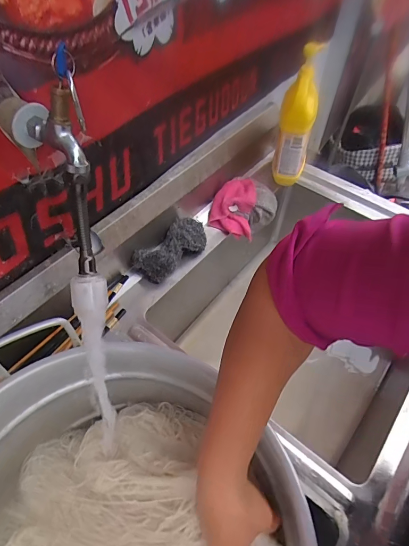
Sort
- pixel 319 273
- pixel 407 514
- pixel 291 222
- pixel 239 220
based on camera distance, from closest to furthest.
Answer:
1. pixel 319 273
2. pixel 407 514
3. pixel 239 220
4. pixel 291 222

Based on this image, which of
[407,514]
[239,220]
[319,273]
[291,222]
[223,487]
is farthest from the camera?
[291,222]

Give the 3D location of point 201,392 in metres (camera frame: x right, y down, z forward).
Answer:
(-0.004, 0.166, 0.498)

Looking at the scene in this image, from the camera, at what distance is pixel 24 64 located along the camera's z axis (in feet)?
1.22

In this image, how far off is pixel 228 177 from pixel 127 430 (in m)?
0.59

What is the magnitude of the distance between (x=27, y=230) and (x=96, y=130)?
16.6cm

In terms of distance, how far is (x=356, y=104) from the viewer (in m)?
2.18

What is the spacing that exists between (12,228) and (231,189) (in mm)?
463

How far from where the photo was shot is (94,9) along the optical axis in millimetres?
416

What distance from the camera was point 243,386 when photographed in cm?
33.6

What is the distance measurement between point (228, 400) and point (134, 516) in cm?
25.2

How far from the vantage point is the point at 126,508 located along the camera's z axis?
1.526 ft

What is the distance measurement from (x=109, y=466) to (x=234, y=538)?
0.23 m

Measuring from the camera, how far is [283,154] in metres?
0.80

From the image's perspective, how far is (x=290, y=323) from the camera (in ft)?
1.06

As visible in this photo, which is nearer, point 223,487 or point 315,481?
point 223,487

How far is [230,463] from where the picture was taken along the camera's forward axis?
0.32m

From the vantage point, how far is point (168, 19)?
0.52m

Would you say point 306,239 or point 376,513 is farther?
point 376,513

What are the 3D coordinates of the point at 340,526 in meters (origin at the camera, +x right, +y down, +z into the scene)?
(0.172, 0.322, 0.459)

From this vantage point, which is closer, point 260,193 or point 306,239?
point 306,239

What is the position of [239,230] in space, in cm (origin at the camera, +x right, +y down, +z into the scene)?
(7.4, -9.0, 77.1)

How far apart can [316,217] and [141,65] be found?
1.184 feet
